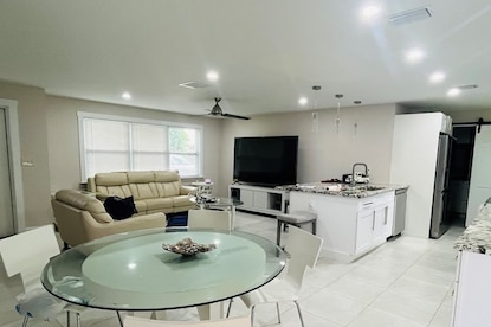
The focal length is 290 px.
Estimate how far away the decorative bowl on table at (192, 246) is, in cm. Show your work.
Opposite edges: (161, 246), (216, 246)
Physical span ≈ 34.8 cm
Apparent span = 216 − 161 = 55 px
Depth = focal length × physical span / apparent span = 290 × 34.8 / 55 = 183.5 cm
